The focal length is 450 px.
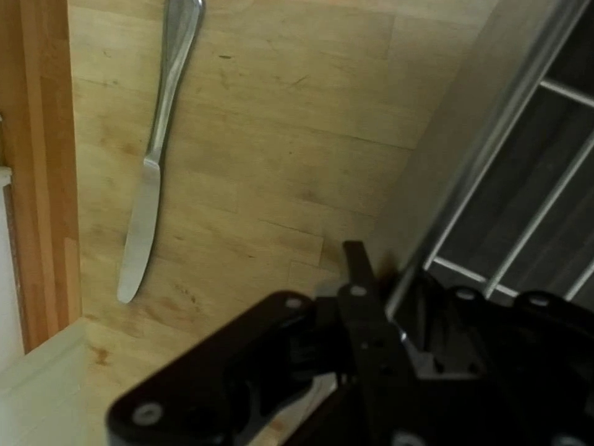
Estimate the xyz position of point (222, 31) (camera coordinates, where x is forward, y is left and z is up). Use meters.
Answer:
(0.280, 0.046, 0.118)

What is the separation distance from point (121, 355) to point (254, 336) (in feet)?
1.136

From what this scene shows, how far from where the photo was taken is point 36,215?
162.2 centimetres

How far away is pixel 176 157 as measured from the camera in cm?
31.9

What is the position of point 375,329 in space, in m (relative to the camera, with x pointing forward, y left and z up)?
(0.102, -0.018, -0.024)

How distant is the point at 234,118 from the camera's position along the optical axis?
0.970 ft

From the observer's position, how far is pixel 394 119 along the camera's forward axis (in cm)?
26.5

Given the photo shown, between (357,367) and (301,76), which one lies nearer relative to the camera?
(357,367)

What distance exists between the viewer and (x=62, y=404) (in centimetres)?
74.3

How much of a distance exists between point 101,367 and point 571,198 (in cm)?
40.0

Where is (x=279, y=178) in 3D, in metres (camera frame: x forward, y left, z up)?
(0.300, 0.012, 0.030)

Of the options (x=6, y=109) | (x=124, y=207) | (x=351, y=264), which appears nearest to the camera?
(x=351, y=264)

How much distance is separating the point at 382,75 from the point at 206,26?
4.47 inches

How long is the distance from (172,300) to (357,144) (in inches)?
7.69

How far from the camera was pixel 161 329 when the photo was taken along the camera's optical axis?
0.378 metres

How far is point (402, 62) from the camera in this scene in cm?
25.4

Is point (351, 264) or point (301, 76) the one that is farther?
point (301, 76)

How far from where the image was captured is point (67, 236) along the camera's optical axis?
161.3cm

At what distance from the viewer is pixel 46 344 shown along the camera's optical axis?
834mm

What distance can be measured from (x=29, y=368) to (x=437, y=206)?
2.812 feet

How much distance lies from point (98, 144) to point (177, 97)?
0.260ft

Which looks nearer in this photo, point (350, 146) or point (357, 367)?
point (357, 367)

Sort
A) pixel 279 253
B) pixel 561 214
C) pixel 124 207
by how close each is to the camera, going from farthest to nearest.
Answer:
1. pixel 124 207
2. pixel 279 253
3. pixel 561 214
